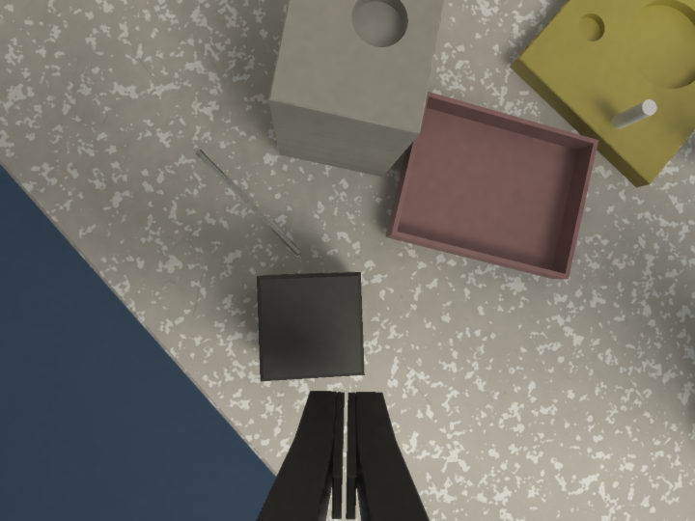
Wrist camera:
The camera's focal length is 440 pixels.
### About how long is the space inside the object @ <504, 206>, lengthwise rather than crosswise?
3.3 in

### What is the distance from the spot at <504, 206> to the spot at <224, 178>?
5.4 in

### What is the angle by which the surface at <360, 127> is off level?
90 deg

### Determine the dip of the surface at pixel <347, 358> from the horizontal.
0 deg

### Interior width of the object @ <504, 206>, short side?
2.5 in

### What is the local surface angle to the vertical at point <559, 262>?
0 deg

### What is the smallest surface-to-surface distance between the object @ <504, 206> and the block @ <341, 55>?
0.3 in

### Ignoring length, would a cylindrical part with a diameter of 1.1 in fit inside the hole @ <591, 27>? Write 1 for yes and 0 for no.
0

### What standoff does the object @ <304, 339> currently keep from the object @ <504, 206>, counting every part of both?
0.9 in

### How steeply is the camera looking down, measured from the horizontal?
84 deg

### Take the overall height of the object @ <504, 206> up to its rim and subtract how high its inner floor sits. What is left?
0.5 in

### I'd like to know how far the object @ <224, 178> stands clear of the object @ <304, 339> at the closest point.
0.3 in

